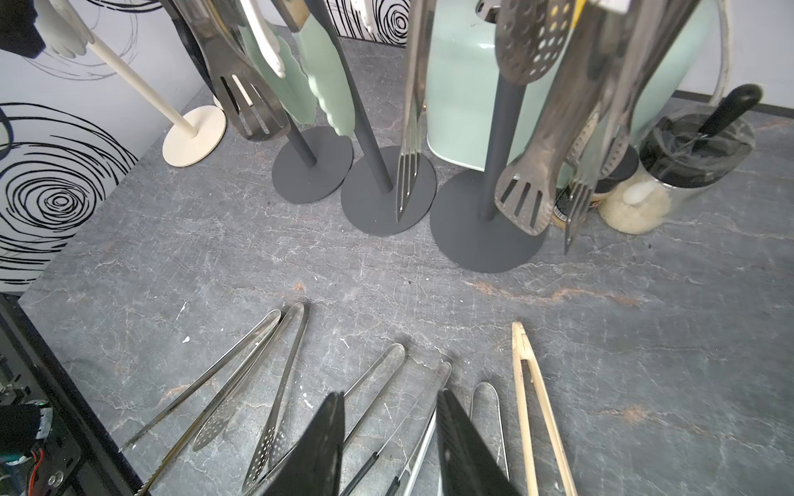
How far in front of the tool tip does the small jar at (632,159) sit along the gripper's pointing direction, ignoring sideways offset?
17.8 cm.

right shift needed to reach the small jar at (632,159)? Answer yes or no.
Yes.

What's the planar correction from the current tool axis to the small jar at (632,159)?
Right by 20.3 cm, up by 4.5 cm.

